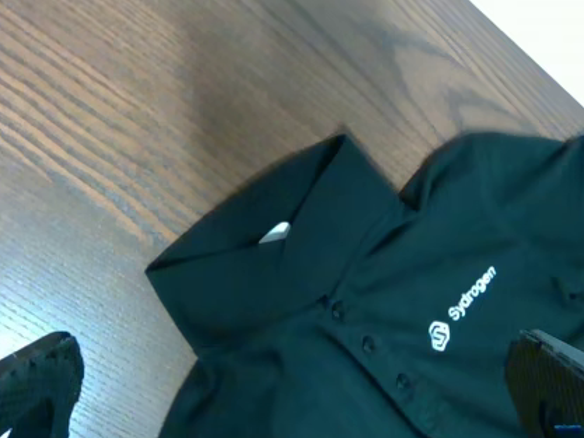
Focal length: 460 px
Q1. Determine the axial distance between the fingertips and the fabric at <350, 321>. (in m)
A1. 0.208 m.

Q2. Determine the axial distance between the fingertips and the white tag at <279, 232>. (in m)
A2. 0.231 m.

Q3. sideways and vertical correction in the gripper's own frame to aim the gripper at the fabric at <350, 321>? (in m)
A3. Right: 0.043 m, down: 0.176 m.

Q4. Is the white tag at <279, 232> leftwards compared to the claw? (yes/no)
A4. Yes.

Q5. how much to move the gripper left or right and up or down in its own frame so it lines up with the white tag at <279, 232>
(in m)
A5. Left: 0.013 m, down: 0.109 m.

